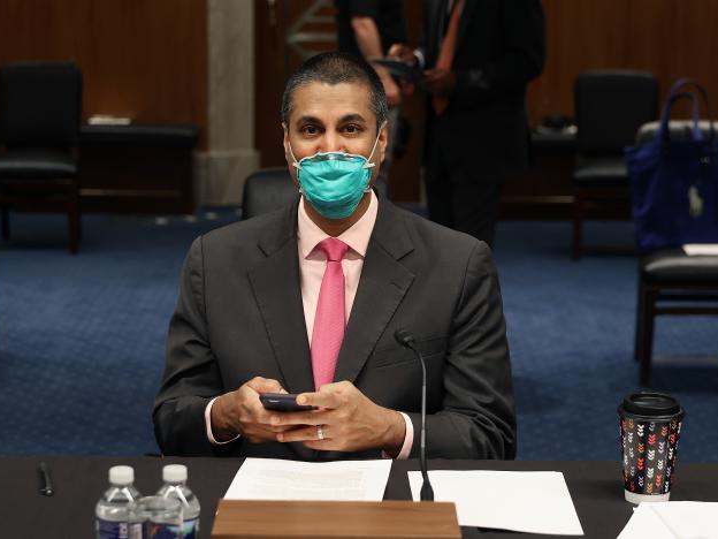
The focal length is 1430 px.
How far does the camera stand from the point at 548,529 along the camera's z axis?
2.34 metres

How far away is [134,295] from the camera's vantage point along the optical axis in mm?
8022

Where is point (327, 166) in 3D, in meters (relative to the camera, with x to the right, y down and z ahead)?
(-0.06, -0.21, 2.93)

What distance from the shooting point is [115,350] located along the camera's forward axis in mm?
6773

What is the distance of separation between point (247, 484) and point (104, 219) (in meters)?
8.49

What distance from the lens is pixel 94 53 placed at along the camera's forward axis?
433 inches

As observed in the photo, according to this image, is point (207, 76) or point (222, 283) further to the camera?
point (207, 76)

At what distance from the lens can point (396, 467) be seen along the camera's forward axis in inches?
103

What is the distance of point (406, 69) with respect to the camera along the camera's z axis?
5461 millimetres

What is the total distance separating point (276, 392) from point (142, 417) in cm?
312

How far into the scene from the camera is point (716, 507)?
7.99 feet

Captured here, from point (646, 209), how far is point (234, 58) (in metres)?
5.47

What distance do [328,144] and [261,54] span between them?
8.43m

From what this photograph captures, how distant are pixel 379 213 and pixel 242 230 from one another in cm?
30

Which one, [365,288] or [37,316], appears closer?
[365,288]

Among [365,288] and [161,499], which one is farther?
[365,288]

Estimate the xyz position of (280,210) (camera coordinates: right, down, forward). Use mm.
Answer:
(-175, -131, 3168)

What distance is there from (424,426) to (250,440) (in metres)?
0.46

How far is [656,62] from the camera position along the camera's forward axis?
11.0 meters

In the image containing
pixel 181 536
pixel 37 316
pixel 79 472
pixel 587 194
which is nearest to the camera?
pixel 181 536

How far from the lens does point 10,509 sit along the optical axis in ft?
7.95

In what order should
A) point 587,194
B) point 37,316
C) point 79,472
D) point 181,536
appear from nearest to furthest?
point 181,536 → point 79,472 → point 37,316 → point 587,194

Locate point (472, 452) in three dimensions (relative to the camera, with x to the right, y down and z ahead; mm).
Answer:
(228, 366, 2873)
